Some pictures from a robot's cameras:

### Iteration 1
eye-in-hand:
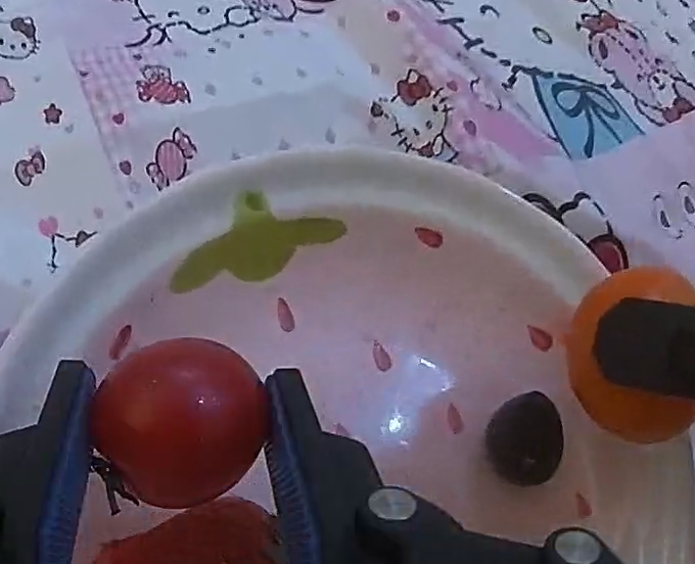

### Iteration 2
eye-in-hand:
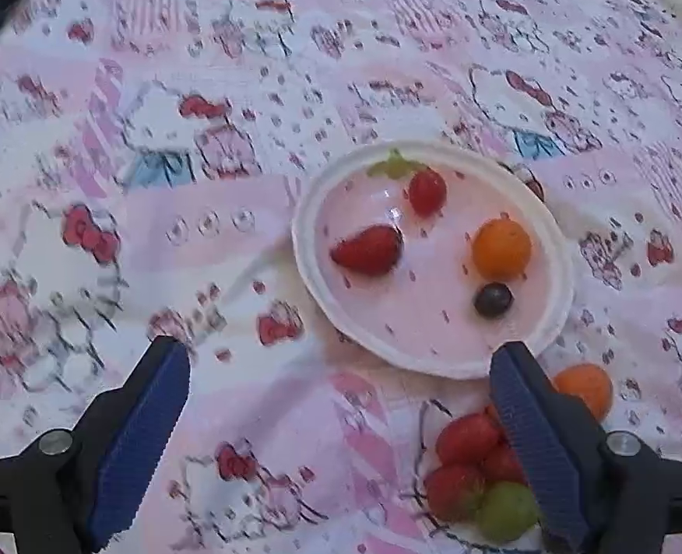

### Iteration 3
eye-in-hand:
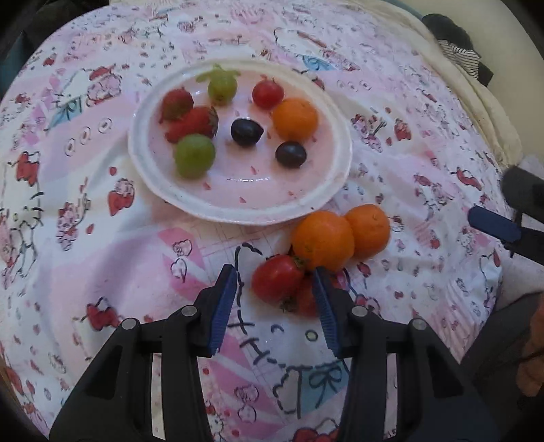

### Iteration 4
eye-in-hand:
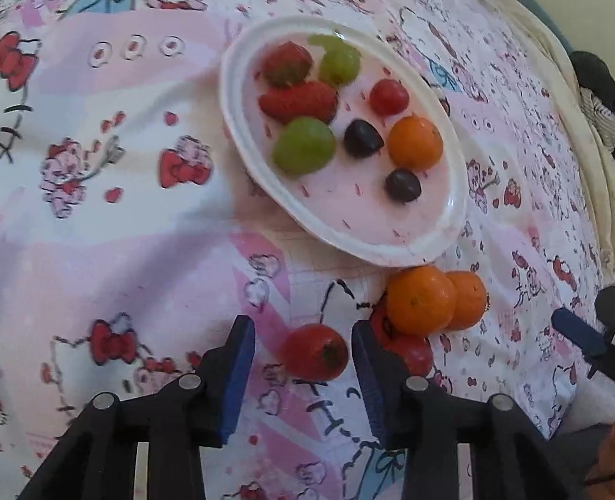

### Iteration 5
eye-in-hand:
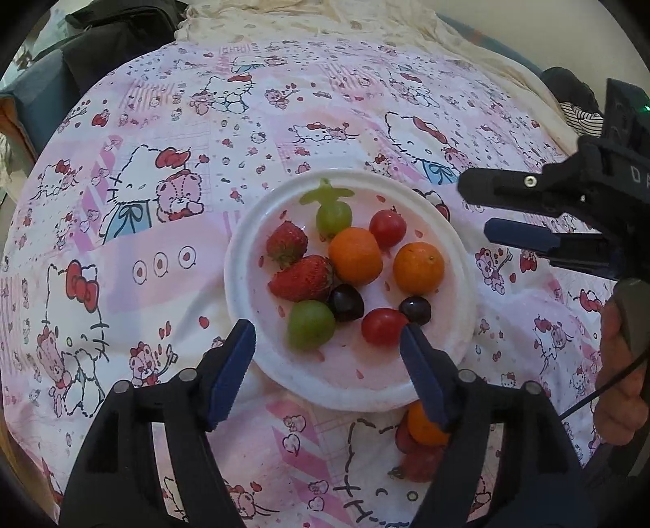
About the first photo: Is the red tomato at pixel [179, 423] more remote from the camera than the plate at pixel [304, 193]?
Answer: No
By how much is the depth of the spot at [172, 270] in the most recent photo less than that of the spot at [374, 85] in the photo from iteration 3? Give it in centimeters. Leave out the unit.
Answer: 7.6
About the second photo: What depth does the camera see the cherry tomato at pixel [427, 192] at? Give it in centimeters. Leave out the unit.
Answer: 34.7
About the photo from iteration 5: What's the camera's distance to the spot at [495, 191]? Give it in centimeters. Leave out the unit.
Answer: 9.0
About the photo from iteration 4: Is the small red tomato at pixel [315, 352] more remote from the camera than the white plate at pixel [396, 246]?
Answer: No
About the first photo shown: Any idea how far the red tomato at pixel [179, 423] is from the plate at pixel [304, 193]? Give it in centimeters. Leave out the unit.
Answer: 8.6
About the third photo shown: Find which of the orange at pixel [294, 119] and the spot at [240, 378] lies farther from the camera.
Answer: orange at pixel [294, 119]
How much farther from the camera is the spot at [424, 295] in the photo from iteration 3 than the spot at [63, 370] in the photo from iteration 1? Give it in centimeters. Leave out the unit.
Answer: 4.3
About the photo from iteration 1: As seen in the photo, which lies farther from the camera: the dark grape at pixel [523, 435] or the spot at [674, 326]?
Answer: dark grape at pixel [523, 435]
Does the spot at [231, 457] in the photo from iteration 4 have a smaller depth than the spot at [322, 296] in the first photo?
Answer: Yes
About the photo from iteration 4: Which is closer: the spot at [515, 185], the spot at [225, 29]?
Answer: spot at [225, 29]
